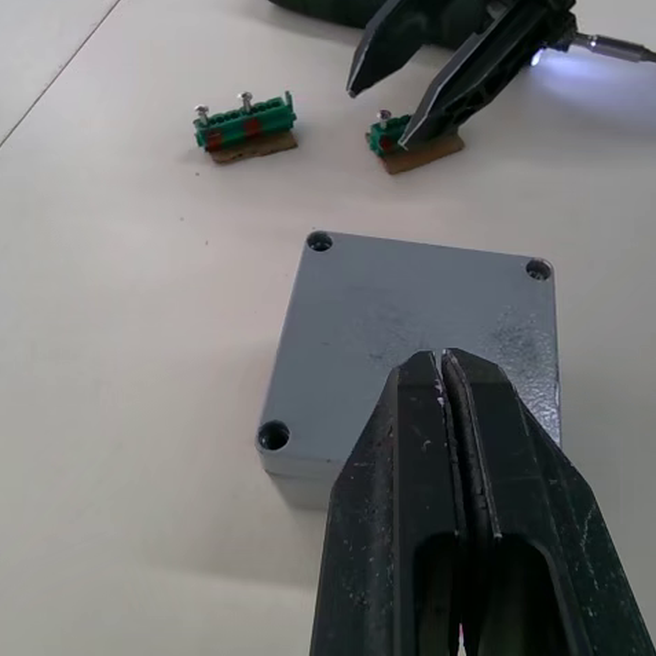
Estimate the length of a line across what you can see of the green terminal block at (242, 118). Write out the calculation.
Real span ~ 4.5 cm
Endpoints: (195, 132), (292, 105)
Apparent span = sqrt((292 - 195)**2 + (132 - 105)**2) = 101 px
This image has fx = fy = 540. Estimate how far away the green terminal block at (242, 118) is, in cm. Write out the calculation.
Distance = focal length * real span / apparent span = 540 * 4.5 / 101 = 24.1 cm
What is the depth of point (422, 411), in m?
0.072
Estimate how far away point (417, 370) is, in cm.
8.2
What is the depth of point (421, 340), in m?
0.146
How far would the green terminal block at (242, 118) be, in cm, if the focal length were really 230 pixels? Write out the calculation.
Distance = focal length * real span / apparent span = 230 * 4.5 / 101 = 10.2 cm
